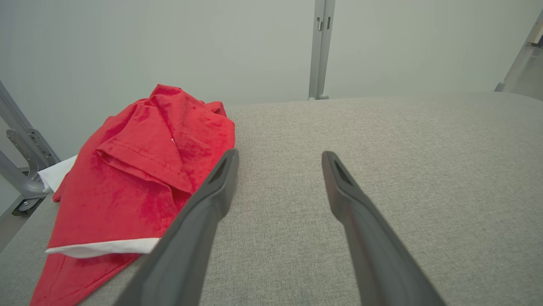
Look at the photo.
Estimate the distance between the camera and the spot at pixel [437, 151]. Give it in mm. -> 282 mm
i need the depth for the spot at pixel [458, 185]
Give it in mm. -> 235 mm
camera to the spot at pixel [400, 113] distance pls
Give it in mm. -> 378 mm
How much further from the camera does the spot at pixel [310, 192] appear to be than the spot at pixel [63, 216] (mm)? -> 77 mm
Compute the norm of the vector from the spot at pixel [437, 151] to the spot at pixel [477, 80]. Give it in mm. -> 937 mm
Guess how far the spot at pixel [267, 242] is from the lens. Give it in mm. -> 195 mm
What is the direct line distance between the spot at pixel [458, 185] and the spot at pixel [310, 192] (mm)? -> 177 mm
